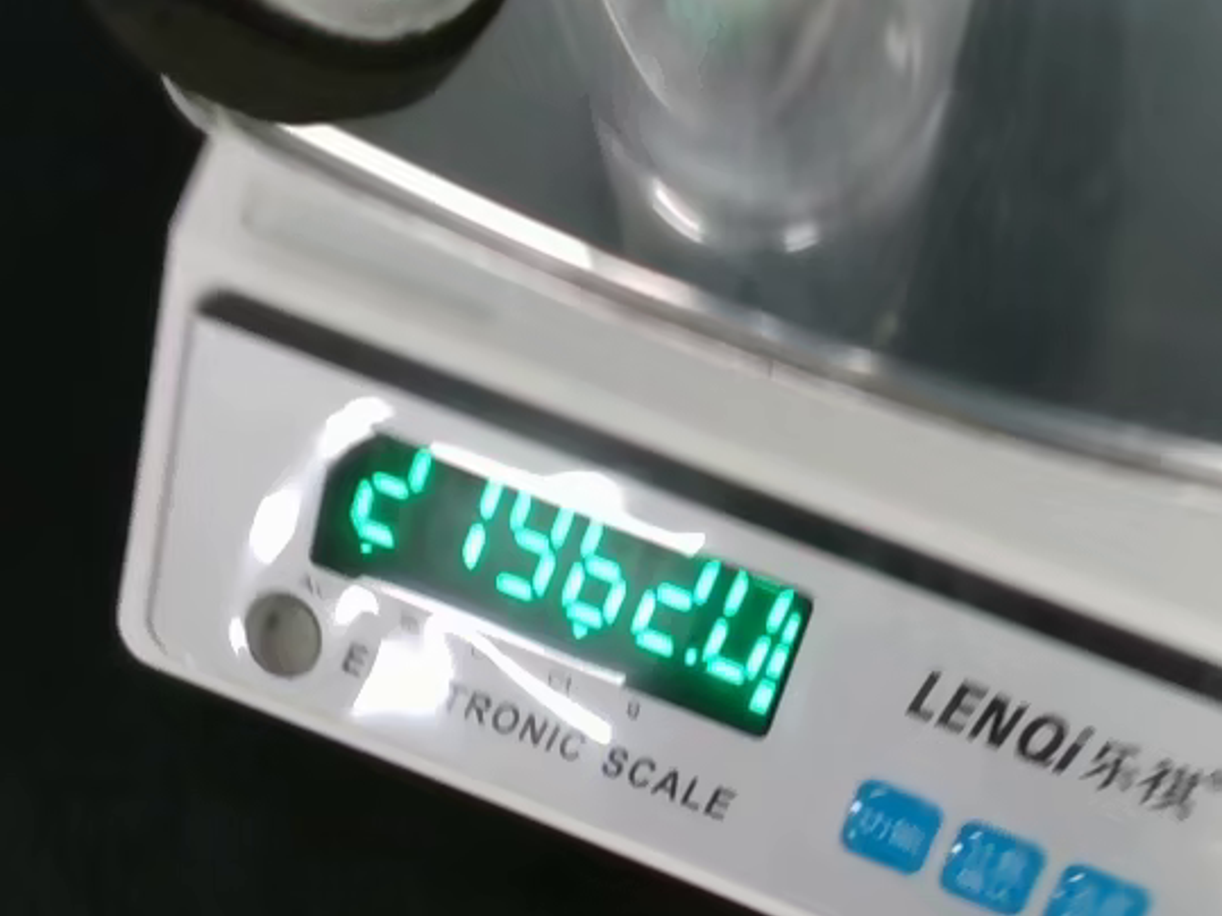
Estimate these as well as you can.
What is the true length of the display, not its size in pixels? about 7.3 cm
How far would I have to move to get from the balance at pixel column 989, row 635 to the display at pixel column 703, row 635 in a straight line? about 4.1 cm
